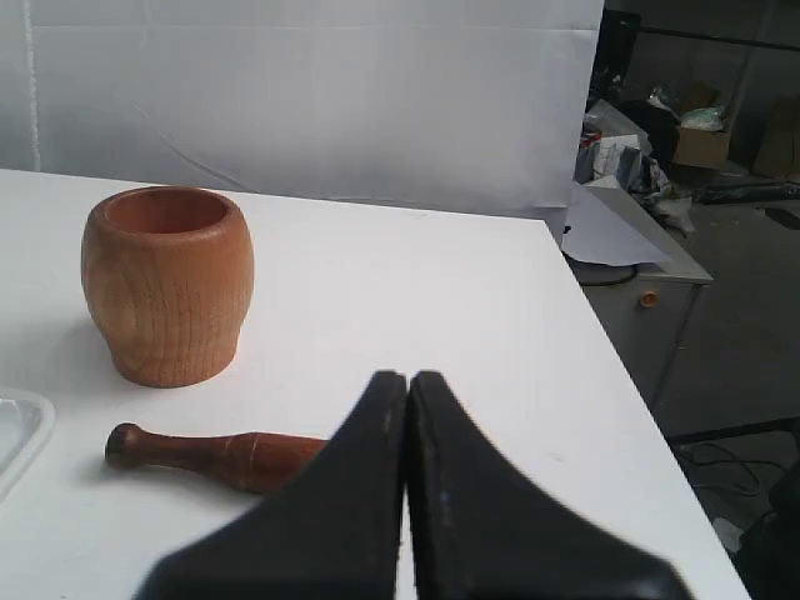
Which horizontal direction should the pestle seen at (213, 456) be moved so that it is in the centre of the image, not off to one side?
right

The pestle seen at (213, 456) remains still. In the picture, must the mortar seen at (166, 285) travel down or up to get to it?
down

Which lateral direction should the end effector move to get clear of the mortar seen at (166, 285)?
right

